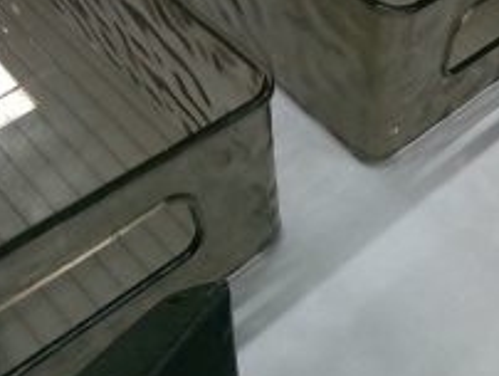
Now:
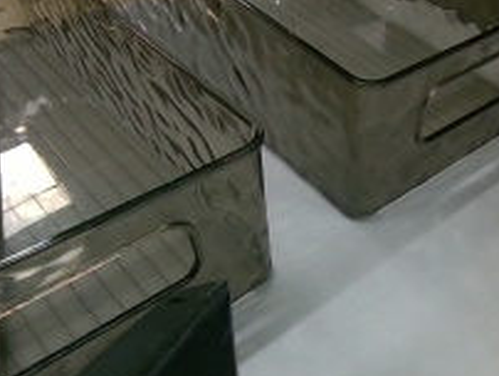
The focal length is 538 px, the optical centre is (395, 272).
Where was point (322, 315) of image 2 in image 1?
[339, 279]
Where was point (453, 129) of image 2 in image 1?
[482, 57]
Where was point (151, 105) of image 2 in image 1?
[124, 27]
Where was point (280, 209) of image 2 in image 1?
[285, 152]
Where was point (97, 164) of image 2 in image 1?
[65, 98]
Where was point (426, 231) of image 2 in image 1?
[449, 176]
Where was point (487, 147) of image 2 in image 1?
out of view
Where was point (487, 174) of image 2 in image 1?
out of view
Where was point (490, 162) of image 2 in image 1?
out of view
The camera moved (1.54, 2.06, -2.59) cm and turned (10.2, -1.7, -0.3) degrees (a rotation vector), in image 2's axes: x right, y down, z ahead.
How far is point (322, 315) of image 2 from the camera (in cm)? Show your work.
Match in image 1: (339, 279)
Lens distortion: small
With the camera's turn undone = (339, 279) rotated by (-10.2, 1.7, 0.3) degrees = (354, 376)
Shift in y = 376 - 315 = 61 px
Pixels from centre = 376 - 272 = 104 px
Depth = (focal length · move down - pixels from centre · move ahead) / shift = (538 · 2.06 - 104 · (-2.59)) / 61 = (1108.28 - (-269.36)) / 61 = 1377.64 / 61 = 22.6 cm
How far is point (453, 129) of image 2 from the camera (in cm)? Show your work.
Match in image 1: (482, 57)
Lens distortion: small
With the camera's turn undone = (482, 57) rotated by (-10.2, 1.7, 0.3) degrees = (494, 161)
Shift in x = 494 - 453 = 41 px
Pixels from centre = 494 - 395 = 99 px
Depth = (focal length · move right - pixels from centre · move ahead) / shift = (538 · 1.54 - 99 · (-2.59)) / 41 = (828.52 - (-256.41)) / 41 = 1084.93 / 41 = 26.5 cm
